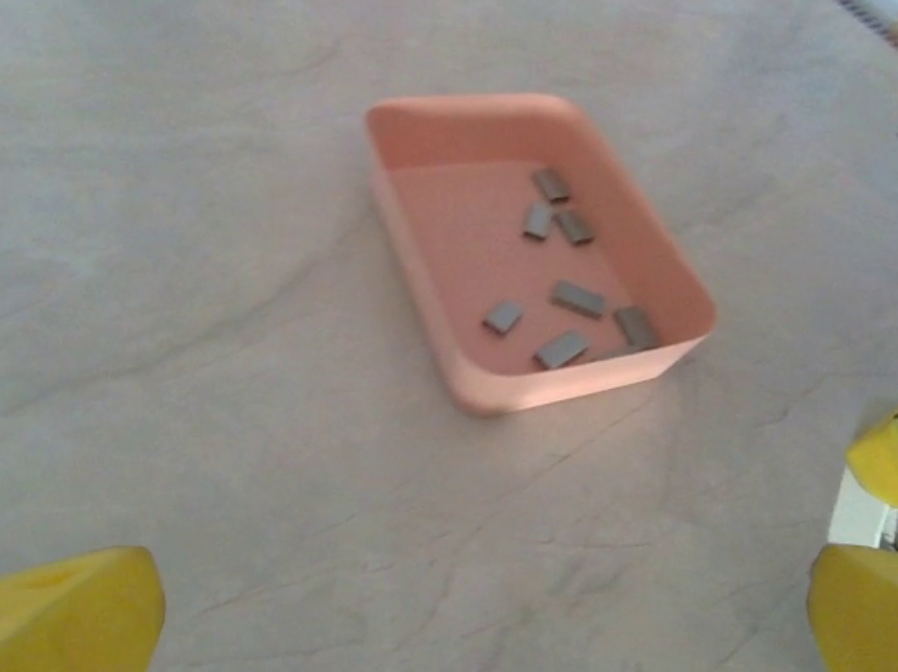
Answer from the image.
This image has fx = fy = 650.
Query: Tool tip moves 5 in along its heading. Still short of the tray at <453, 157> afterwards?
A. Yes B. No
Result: A.
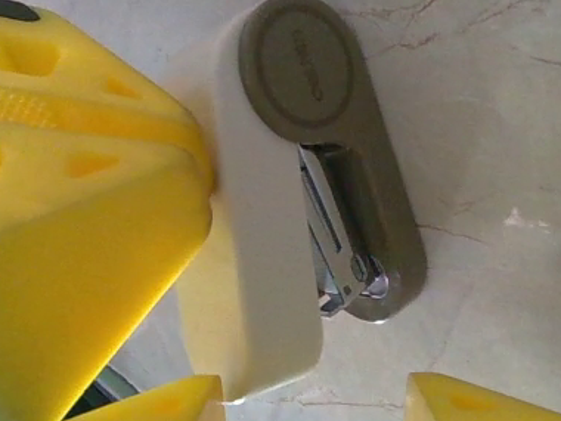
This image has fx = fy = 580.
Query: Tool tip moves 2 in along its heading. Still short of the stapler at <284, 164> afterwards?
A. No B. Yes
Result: A.
